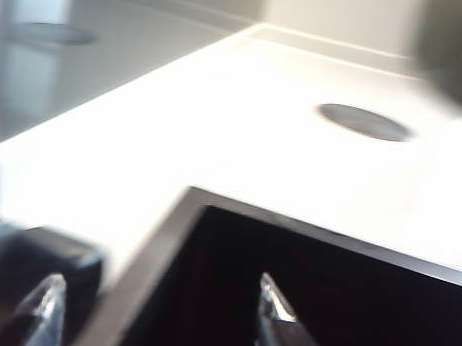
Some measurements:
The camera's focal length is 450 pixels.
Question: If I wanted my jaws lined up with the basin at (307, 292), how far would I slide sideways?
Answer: right 9.8 cm

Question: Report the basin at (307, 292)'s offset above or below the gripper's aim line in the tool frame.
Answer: down 25.6 cm

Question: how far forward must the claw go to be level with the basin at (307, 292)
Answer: 21.2 cm

